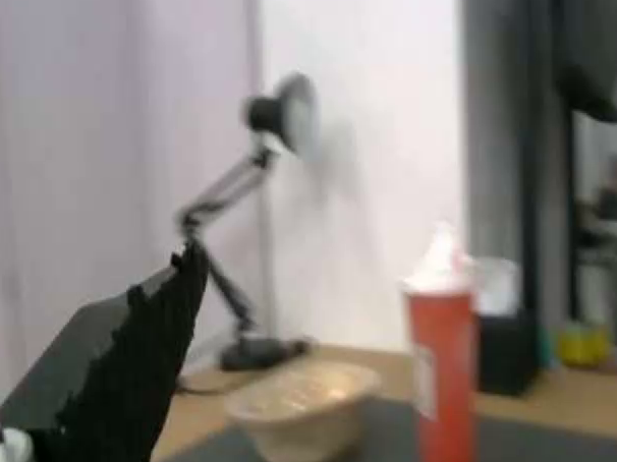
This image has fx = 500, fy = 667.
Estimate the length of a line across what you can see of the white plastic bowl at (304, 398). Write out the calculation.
True span ≈ 13.3 cm
Opposite edges: (290, 366), (332, 458)
Apparent span = sqrt((332 - 290)^2 + (458 - 366)^2) = 101 px
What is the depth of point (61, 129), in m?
1.182
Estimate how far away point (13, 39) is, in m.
1.090
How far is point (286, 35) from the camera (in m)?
1.197
